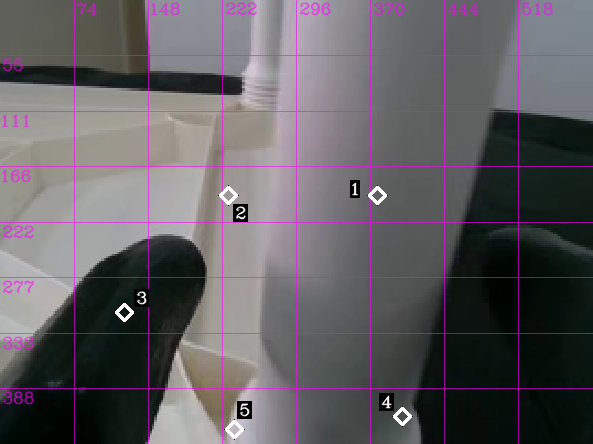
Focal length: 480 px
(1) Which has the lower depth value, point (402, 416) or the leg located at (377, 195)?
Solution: The leg located at (377, 195).
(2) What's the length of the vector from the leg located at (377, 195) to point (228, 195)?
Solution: 0.195 m.
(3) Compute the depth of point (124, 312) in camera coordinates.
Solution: 0.068 m.
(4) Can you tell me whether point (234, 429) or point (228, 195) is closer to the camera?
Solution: Point (234, 429).
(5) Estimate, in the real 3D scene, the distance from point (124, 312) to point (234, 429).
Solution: 0.051 m.
